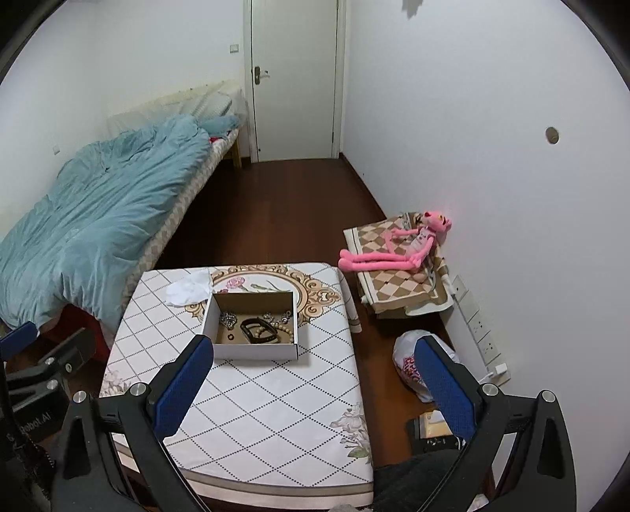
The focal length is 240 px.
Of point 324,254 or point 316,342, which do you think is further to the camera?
point 324,254

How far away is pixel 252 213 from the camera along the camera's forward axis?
1.63 metres

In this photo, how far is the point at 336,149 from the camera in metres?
2.37

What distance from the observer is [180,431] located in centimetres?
32.4

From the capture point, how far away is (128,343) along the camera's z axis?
44.0cm

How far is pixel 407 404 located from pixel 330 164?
222.6 centimetres

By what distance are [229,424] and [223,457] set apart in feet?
0.22

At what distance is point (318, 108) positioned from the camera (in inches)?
79.61

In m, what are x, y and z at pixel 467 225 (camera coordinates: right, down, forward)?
(0.546, -0.150, 0.728)

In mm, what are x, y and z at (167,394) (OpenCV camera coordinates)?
(-50, 44, 65)

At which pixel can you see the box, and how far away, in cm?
(254, 326), 50.1 cm

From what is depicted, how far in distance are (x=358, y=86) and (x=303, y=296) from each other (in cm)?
186.3

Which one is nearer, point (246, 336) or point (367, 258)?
point (246, 336)

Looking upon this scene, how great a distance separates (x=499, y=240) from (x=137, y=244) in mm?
1115

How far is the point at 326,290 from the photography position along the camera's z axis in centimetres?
58.2

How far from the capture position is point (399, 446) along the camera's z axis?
0.64m

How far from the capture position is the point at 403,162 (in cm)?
113.9

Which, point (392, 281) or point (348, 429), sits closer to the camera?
point (348, 429)
